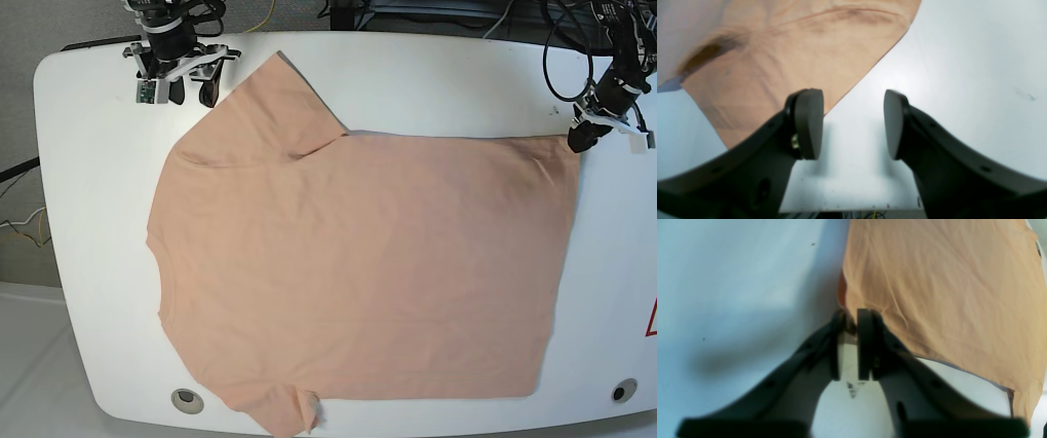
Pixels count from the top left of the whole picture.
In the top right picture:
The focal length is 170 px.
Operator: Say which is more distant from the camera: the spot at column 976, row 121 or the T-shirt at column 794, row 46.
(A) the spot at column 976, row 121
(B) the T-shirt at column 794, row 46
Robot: B
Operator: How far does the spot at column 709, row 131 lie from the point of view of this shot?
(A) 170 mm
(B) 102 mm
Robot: A
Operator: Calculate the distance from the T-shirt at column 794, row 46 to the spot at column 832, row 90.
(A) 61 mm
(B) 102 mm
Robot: A
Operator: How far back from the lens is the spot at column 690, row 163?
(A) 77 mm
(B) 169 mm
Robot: B
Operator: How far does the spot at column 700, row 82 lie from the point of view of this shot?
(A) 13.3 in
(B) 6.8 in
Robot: B
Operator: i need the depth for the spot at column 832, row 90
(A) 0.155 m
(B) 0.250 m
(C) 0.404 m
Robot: A
